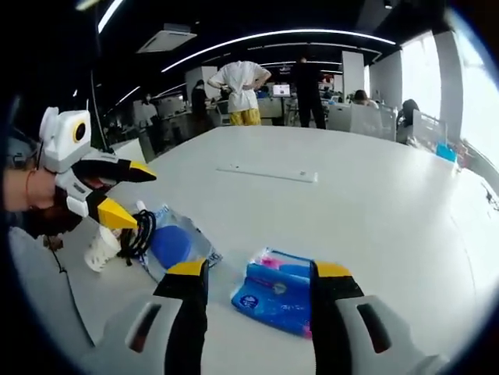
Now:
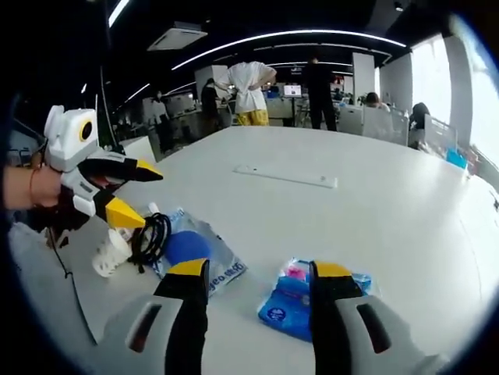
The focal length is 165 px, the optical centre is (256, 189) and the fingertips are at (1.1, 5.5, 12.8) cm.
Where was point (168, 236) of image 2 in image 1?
[153, 231]
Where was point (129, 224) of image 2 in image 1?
[120, 224]
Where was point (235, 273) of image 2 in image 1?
[211, 263]
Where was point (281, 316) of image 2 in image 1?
[253, 304]
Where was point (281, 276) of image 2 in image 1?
[250, 264]
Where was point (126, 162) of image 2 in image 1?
[120, 162]
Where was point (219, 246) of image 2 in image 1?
[198, 238]
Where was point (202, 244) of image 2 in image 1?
[183, 237]
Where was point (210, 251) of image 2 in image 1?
[190, 244]
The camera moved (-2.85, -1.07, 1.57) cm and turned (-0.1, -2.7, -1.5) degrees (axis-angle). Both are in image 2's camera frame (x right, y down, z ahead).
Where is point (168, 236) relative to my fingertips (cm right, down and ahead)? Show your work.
Same point in image 1: (153, 231)
Lens distortion: too large to triangulate
Depth: about 26.2 cm
Right of the camera: about -16.0 cm
Down from the camera: about 8.5 cm
From the fingertips = (right, down, depth) - fingertips = (-16.0, 8.5, 26.2) - (1.1, 5.5, 12.8) = (-17.1, 3.0, 13.4) cm
Between the fingers? no
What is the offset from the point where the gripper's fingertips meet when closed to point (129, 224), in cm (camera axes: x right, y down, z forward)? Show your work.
Same point in image 1: (120, 224)
Lens distortion: too large to triangulate
Depth: about 13.3 cm
Right of the camera: about -13.5 cm
Down from the camera: about 3.7 cm
From the fingertips = (right, down, depth) - fingertips = (-13.5, 3.7, 13.3) - (1.1, 5.5, 12.8) = (-14.6, -1.8, 0.5) cm
Between the fingers? no
